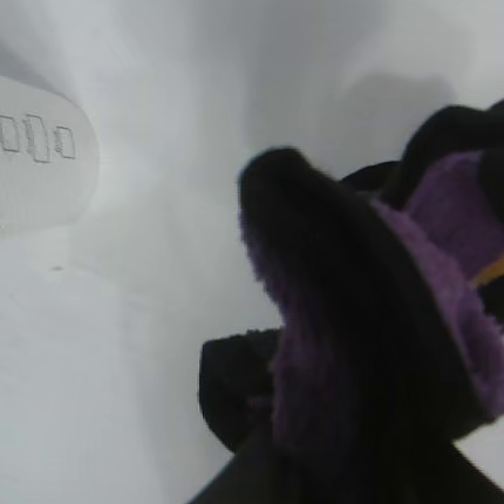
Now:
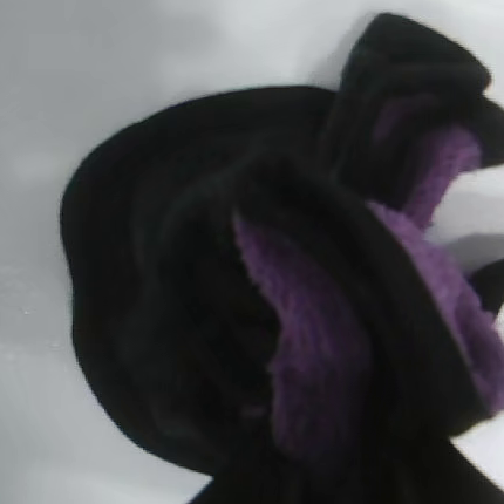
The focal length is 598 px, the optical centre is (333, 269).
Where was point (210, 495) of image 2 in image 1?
on the gripper
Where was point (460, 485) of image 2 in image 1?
on the gripper
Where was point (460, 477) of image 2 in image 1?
on the gripper
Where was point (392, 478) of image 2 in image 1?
on the gripper
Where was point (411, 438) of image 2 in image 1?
on the gripper
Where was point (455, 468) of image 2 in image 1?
on the gripper
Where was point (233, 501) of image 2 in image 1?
on the gripper
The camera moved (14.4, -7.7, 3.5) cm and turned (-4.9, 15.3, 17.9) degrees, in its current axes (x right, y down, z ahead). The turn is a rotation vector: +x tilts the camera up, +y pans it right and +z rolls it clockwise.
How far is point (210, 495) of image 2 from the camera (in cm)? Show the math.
Same point in image 1: it moves with the camera, so can't triangulate
Estimated depth ≈ 7.7 cm
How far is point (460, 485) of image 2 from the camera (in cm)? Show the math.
Same point in image 1: it moves with the camera, so can't triangulate
Estimated depth ≈ 7.8 cm
